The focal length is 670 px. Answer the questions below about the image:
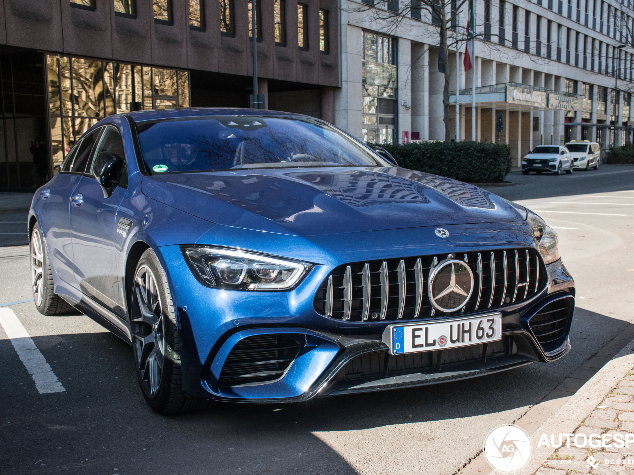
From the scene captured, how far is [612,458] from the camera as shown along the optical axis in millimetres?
2691

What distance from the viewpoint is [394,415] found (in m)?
3.27

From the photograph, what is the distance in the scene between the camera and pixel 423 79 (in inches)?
1568

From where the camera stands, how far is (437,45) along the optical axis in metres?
38.6

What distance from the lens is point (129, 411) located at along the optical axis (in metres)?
3.36

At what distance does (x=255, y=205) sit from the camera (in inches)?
123

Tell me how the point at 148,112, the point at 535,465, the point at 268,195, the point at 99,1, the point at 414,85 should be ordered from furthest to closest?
the point at 414,85 → the point at 99,1 → the point at 148,112 → the point at 268,195 → the point at 535,465

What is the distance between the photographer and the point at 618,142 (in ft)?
246

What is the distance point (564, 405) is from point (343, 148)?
89.5 inches

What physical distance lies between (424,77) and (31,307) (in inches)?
1440

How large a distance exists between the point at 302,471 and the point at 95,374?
1795mm

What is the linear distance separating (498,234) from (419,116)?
38027 millimetres

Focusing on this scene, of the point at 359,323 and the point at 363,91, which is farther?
the point at 363,91

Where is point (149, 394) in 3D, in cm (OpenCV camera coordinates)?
(-82, 77, 328)

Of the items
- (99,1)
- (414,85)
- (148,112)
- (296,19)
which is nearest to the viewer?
(148,112)

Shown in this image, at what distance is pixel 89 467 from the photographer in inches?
107

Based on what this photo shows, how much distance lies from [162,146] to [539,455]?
8.81 feet

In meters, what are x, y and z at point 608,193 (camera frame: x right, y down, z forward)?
(8.78, -1.33, 20.45)

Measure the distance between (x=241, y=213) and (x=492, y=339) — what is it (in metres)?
1.27

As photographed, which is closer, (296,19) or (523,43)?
(296,19)

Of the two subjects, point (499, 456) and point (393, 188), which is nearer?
point (499, 456)

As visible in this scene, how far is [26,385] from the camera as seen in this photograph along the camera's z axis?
148 inches

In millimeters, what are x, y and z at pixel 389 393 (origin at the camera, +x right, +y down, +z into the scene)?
(383, 830, 3581)
